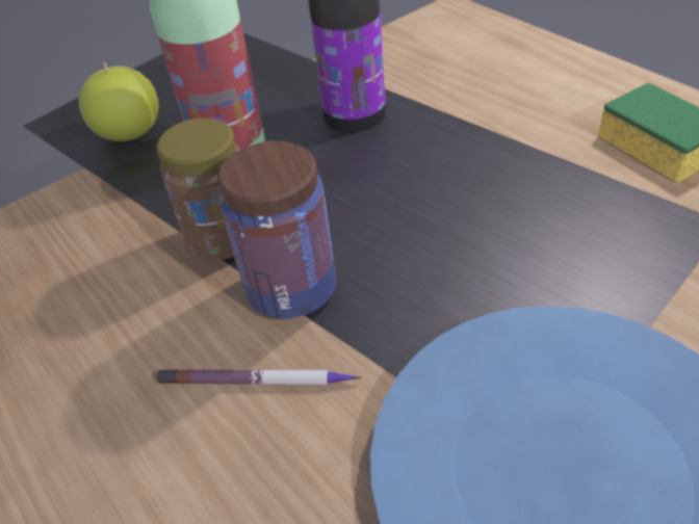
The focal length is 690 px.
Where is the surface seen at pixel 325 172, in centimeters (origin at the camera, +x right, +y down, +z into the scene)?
(-2.2, -8.1, 62.1)

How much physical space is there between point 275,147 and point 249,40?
40.7 centimetres

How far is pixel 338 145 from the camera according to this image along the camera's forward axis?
2.128ft

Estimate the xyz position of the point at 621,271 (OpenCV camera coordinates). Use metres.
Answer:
(0.199, 0.007, 0.506)

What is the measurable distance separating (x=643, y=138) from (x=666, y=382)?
9.44 inches

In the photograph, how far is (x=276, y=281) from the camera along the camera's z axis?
1.530 feet

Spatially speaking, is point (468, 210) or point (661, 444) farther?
point (468, 210)

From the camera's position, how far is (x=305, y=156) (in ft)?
1.47

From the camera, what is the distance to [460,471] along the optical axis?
0.40 metres

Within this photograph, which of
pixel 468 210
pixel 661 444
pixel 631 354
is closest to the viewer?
pixel 661 444

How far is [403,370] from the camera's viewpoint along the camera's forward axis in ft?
1.45

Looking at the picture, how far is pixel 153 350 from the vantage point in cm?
49.1

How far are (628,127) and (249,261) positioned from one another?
34.8cm

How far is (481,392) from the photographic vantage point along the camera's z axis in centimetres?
43.6

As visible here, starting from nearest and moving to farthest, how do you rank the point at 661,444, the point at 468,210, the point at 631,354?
the point at 661,444 < the point at 631,354 < the point at 468,210

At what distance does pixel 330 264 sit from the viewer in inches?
19.29

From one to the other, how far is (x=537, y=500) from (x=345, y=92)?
1.291 feet

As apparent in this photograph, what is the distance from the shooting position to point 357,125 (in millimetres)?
656

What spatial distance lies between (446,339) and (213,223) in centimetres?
19.4

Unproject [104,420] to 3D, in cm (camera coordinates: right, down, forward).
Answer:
(-16.0, 10.4, 45.3)

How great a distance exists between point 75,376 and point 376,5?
0.38 m

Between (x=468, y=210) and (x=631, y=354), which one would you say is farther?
(x=468, y=210)
